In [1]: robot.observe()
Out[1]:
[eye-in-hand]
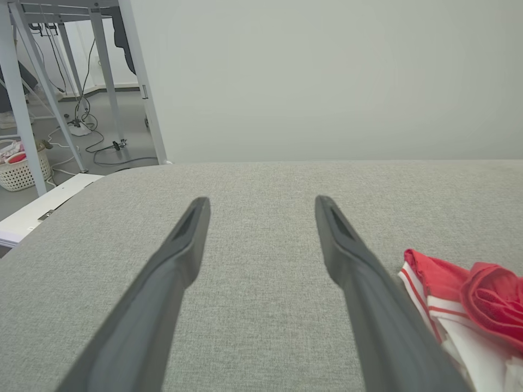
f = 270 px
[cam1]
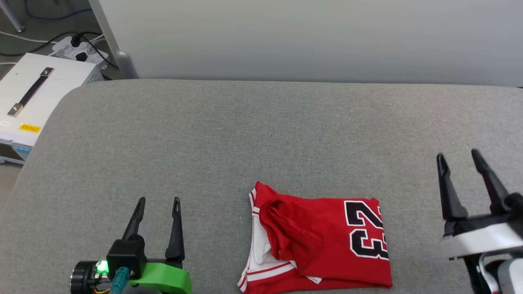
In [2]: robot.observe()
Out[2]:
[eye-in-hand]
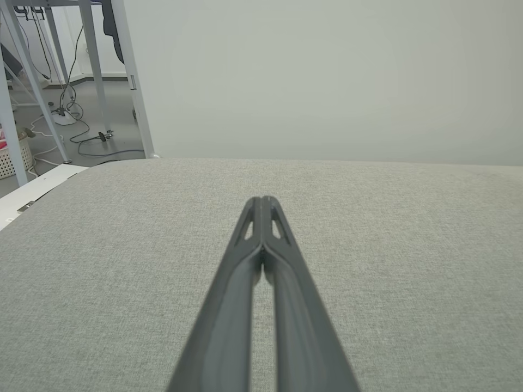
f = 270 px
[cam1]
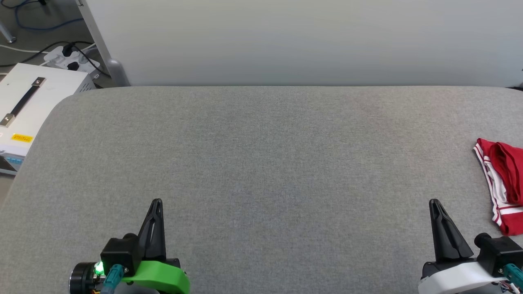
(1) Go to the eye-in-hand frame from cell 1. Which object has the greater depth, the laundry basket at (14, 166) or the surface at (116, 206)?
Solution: The laundry basket at (14, 166).
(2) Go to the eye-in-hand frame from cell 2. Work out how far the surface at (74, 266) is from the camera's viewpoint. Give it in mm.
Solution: 264 mm.
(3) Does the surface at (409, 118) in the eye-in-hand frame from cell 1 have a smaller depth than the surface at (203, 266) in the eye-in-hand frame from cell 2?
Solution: No.
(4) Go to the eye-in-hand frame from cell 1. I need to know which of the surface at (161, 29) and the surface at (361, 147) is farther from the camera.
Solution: The surface at (361, 147).
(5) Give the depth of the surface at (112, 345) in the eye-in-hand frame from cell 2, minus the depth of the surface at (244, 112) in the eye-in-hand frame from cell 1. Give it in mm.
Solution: -464 mm.
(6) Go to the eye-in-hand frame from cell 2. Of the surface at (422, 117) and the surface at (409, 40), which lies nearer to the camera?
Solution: The surface at (409, 40).
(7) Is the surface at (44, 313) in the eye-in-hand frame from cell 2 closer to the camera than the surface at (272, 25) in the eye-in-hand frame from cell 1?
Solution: Yes.
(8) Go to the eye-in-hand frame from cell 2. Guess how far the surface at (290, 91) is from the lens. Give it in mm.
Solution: 624 mm.
